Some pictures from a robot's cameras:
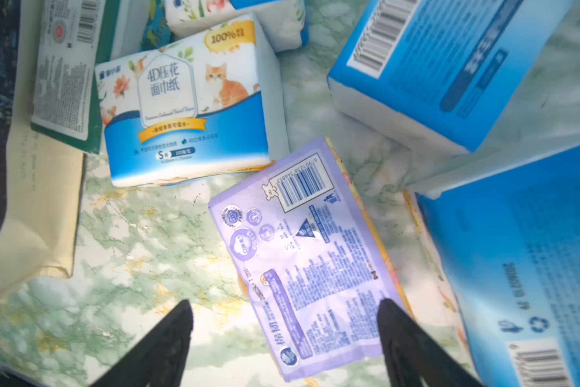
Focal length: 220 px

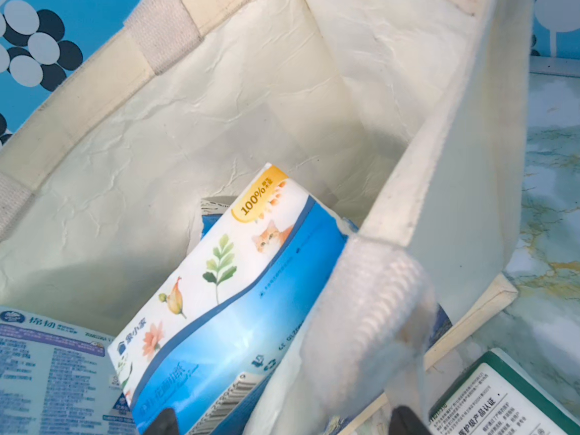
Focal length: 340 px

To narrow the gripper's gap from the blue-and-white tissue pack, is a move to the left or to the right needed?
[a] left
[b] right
[a] left
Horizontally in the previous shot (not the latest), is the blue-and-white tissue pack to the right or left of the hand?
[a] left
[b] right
[a] left
